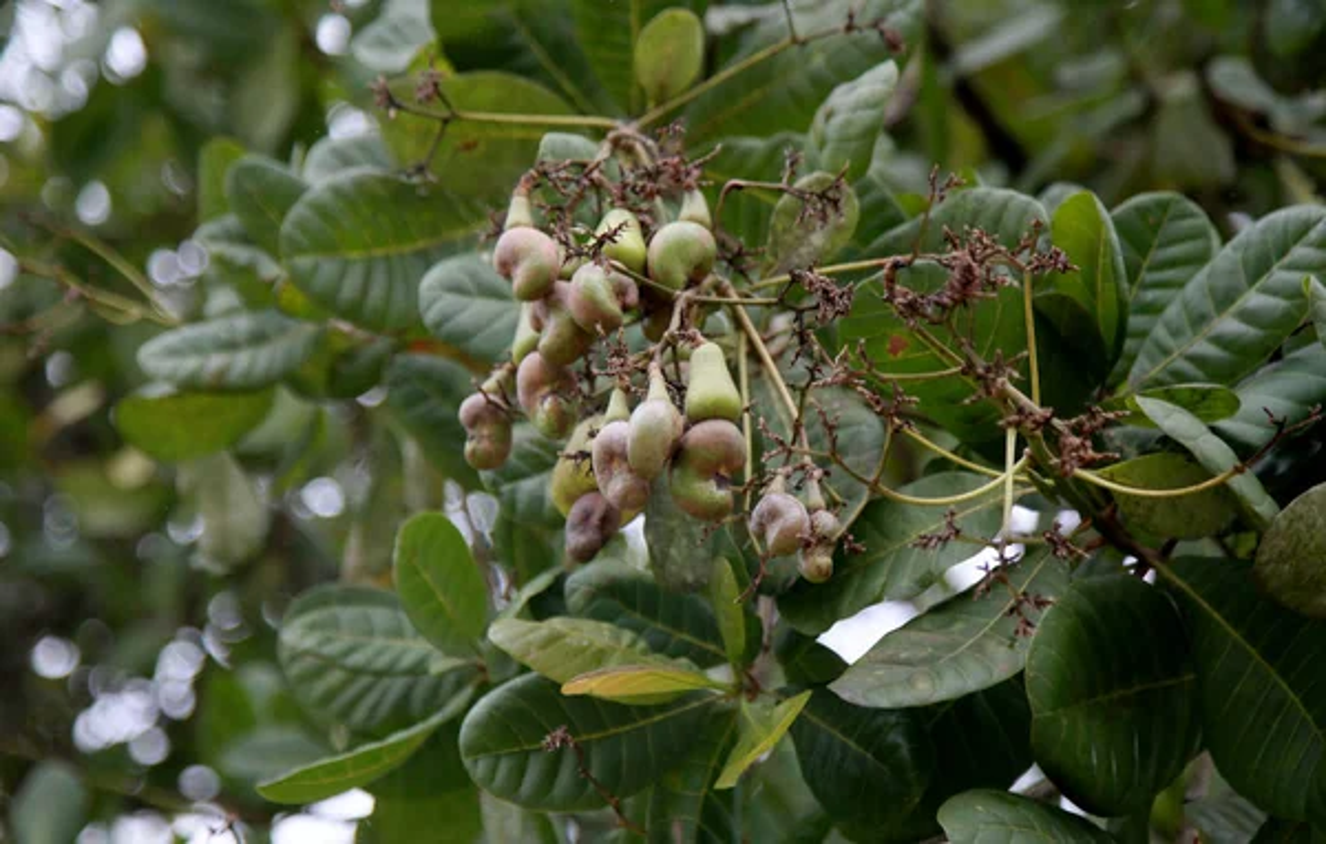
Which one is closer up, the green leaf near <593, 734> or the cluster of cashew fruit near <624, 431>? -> cluster of cashew fruit
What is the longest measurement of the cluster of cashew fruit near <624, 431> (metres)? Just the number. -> 0.215
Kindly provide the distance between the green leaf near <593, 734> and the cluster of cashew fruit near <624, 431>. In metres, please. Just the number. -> 0.212
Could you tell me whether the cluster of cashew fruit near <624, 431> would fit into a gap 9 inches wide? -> Yes
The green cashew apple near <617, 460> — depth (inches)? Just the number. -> 38.6
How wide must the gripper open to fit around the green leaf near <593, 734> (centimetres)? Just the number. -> 6.3
